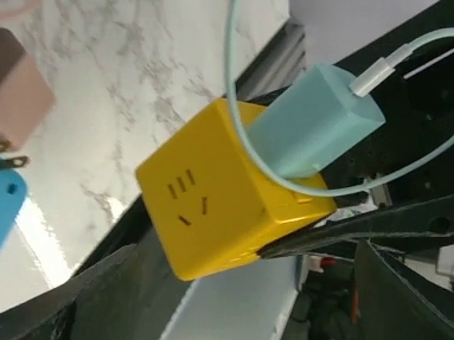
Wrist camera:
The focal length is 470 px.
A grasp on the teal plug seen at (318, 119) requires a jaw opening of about 46 mm.
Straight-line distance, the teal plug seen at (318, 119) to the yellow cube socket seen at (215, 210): 55 mm.
